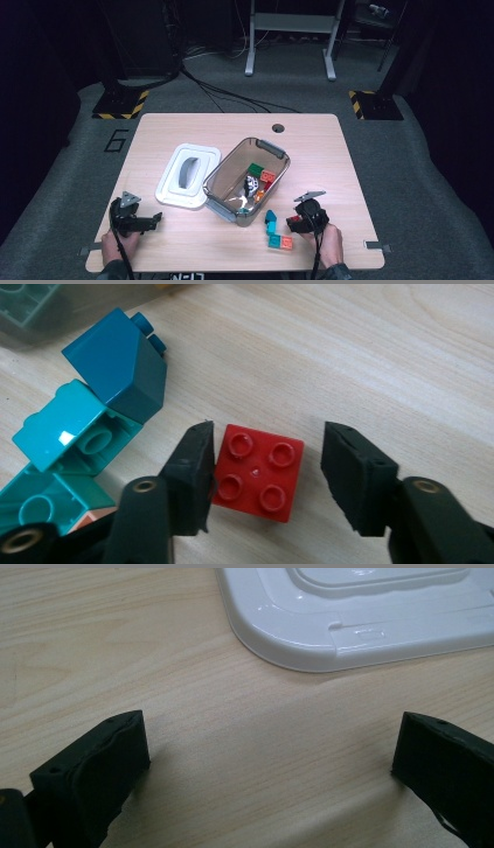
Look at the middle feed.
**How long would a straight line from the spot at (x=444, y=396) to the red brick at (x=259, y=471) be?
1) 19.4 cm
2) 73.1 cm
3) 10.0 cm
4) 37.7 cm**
3)

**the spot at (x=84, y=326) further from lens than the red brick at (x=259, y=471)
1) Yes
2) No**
1)

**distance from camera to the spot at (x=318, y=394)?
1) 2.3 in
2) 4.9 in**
2)

